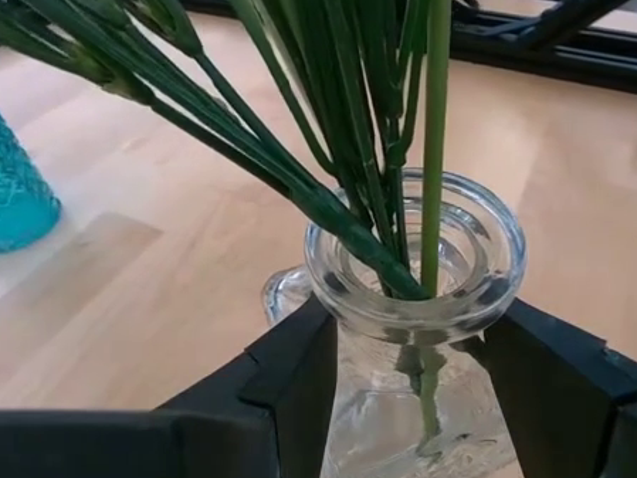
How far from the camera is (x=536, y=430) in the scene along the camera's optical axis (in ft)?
0.242

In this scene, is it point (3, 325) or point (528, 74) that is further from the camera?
point (528, 74)

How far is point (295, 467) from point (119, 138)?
34.3 centimetres

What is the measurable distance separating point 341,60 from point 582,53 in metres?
0.383

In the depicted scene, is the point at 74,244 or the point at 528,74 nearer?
the point at 74,244

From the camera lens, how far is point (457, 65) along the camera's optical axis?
39.6 cm

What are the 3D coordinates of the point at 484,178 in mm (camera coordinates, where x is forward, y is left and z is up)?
(292, -109, 40)

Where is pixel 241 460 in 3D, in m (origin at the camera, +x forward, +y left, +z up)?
(0.049, 0.008, -0.023)

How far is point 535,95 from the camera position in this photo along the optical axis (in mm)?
353

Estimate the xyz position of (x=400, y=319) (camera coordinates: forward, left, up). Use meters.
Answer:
(0.081, -0.015, -0.014)

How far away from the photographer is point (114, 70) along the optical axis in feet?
0.231

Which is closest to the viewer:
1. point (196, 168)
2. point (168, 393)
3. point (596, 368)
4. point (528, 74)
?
point (596, 368)

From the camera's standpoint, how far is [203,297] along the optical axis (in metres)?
0.249

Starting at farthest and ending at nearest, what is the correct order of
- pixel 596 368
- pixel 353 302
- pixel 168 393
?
pixel 168 393
pixel 353 302
pixel 596 368

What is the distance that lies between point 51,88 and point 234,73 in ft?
0.536

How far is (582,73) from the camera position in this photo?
355 millimetres

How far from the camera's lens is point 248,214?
289 millimetres

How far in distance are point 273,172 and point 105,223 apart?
0.249 m

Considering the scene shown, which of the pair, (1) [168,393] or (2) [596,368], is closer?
(2) [596,368]

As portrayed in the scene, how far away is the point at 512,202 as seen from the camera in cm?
27.3

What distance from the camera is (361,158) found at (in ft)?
0.259

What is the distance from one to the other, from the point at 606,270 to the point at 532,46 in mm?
228

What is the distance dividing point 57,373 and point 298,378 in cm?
20.1
